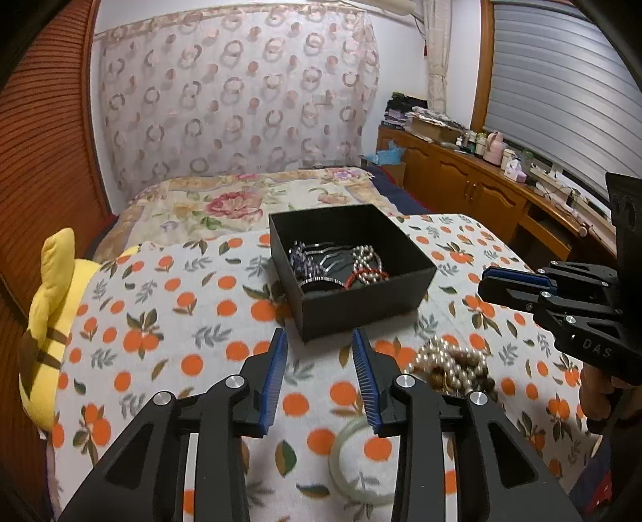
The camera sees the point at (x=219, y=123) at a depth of 60.4 inches.
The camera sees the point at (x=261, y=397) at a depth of 2.9 inches.
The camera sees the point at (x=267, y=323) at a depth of 8.6 inches.
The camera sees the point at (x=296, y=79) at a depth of 58.9 inches.
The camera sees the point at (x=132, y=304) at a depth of 8.4 inches.
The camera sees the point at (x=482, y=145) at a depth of 52.5 inches.
